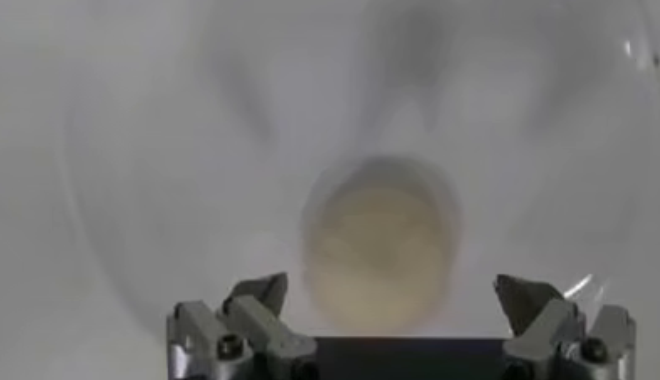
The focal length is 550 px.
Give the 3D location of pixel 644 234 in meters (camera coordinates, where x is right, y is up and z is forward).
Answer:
(0.184, -0.026, 0.311)

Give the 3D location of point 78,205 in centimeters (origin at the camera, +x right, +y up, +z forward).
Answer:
(-13.8, -0.8, 31.2)

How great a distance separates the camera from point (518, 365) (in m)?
0.148

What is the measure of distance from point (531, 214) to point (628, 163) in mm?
64

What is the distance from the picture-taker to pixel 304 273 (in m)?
0.313

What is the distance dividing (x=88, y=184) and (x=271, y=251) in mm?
106

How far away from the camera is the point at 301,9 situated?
0.300 metres

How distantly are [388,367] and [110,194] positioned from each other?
0.211m

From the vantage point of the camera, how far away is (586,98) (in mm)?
301

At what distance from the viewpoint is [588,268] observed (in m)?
0.314

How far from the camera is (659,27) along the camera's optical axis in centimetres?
30.0

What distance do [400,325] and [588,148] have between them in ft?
0.484

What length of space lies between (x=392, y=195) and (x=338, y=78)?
7.2 centimetres

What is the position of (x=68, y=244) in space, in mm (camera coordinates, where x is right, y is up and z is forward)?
(-144, -29, 315)

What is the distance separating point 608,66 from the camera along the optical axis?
0.297 m

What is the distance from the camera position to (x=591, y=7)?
292 mm

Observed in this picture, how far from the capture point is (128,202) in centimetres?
31.0

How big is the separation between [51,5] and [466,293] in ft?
0.921
